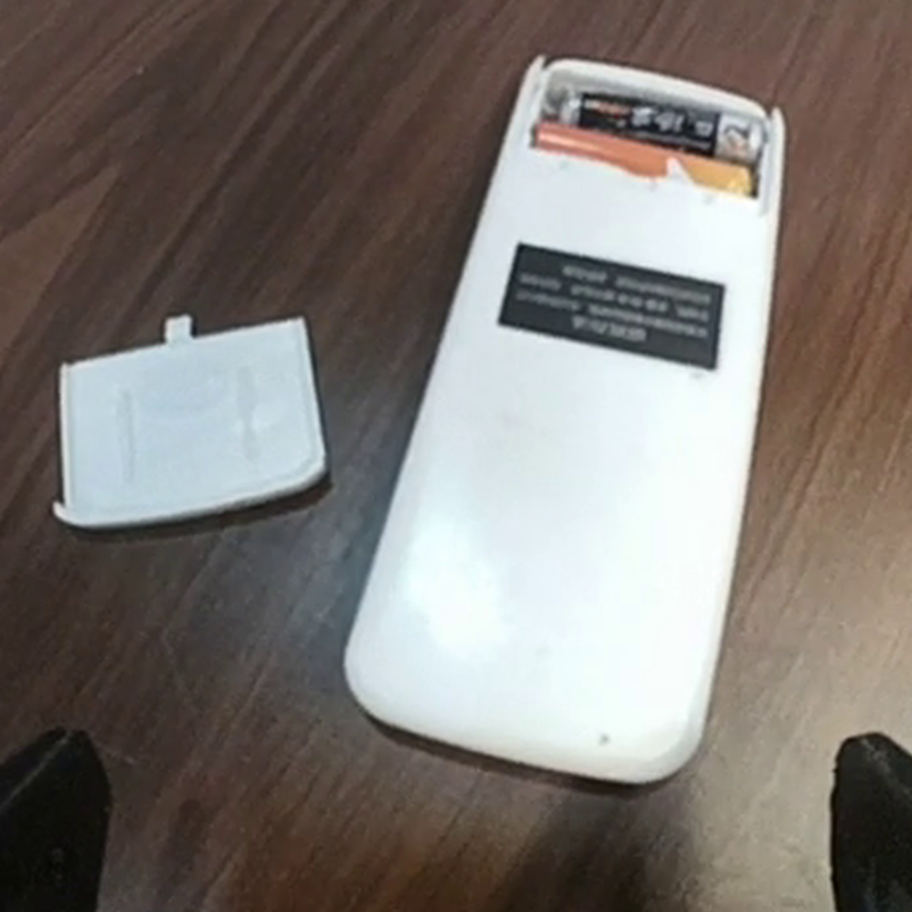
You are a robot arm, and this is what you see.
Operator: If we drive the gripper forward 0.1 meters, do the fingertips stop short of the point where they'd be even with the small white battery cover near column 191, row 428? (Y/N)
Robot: N.
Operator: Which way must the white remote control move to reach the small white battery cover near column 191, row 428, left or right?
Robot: left
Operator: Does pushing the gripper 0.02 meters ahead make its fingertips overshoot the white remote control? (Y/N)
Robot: N.
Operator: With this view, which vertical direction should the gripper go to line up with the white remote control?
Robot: up
